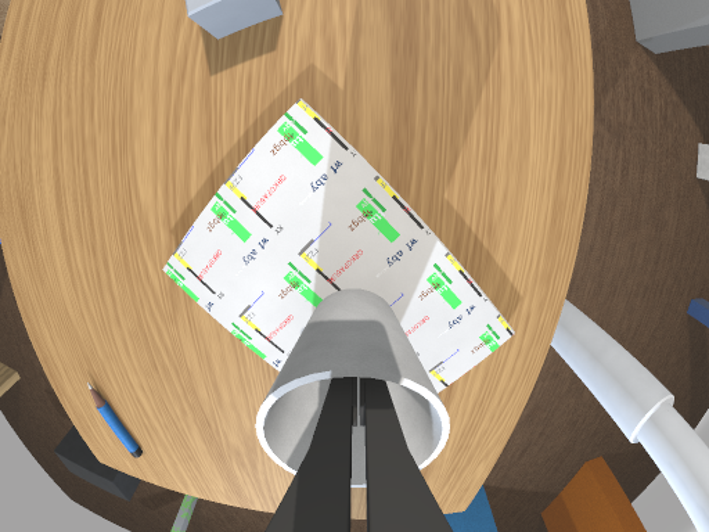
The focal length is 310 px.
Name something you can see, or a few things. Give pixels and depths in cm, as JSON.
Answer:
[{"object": "book", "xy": [327, 244], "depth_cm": 16.8}, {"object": "marker", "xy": [115, 424], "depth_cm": 23.8}, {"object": "cup", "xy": [351, 351], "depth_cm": 10.3}]

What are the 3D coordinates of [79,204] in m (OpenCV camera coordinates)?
(-0.214, -0.048, 0.170)

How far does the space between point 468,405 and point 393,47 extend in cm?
26.4

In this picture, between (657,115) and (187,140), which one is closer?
(187,140)

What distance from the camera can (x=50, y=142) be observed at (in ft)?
0.49

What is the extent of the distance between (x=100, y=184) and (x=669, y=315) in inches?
90.28

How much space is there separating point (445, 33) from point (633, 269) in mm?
1547

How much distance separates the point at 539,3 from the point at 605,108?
3.861 feet

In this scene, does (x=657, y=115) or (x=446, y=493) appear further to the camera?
(x=657, y=115)

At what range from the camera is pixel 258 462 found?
25.8cm

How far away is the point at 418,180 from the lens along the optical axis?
169mm

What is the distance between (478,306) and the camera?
181 mm

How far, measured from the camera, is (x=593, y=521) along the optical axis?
1.22 meters

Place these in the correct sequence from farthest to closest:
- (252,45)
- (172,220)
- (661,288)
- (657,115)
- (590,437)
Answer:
(590,437) > (661,288) > (657,115) > (172,220) > (252,45)

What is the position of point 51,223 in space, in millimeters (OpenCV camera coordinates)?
(-262, -37, 174)

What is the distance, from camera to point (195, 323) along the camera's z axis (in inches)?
7.94

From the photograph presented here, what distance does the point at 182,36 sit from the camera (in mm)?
135

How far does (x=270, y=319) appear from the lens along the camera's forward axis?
0.605 ft
